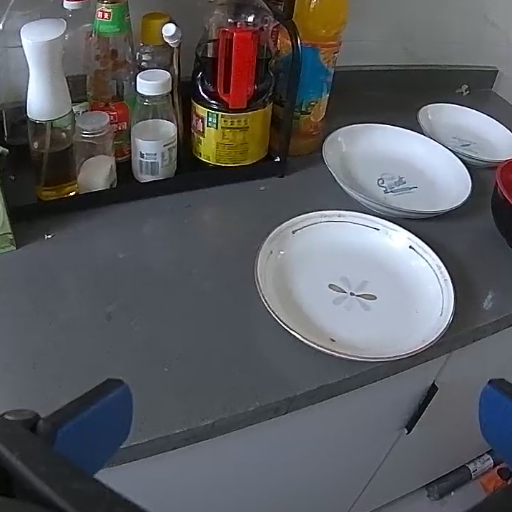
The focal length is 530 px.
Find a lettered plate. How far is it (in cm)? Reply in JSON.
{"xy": [396, 170], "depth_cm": 73.9}
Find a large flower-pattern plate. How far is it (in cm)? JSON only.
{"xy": [355, 284], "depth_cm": 55.8}
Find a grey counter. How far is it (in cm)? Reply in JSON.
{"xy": [142, 309], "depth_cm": 49.8}
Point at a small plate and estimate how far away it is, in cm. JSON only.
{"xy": [468, 132], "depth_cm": 86.7}
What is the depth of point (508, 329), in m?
0.62
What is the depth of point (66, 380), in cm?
42.6
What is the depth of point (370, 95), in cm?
91.8
